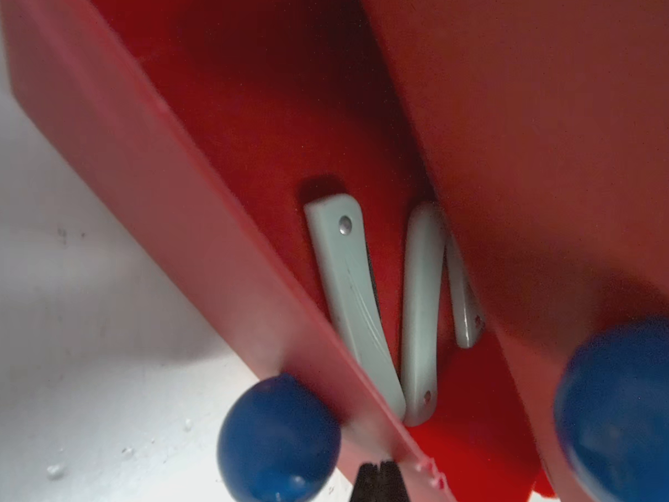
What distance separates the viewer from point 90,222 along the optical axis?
0.100 m

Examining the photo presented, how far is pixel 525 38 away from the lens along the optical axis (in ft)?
0.164

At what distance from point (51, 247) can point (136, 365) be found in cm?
3.8

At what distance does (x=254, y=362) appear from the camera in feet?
0.387

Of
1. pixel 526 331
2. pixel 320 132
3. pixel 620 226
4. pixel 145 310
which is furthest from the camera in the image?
pixel 320 132

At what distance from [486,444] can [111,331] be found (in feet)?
0.502

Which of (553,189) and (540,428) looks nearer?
(553,189)

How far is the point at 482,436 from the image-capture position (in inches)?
6.48

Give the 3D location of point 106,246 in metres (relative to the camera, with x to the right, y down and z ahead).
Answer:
(-0.062, -0.001, 0.103)

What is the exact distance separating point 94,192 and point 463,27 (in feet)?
0.311

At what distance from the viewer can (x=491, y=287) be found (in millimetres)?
84

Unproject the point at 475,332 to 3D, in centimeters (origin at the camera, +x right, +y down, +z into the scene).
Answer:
(7.5, 4.0, 19.4)

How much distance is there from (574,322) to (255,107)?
0.352ft

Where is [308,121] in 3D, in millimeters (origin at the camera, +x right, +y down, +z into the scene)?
(-9, -45, 137)

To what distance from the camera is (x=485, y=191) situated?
70 mm

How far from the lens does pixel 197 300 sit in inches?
4.37

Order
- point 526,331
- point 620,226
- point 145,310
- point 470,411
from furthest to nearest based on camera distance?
point 470,411 > point 145,310 > point 526,331 > point 620,226

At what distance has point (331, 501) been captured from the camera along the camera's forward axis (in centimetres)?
16.3

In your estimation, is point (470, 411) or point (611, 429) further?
point (470, 411)

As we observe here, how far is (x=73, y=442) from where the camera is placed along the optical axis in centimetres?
10.1

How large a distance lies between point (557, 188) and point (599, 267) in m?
0.016

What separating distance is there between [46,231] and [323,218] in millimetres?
78

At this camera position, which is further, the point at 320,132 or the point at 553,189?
the point at 320,132
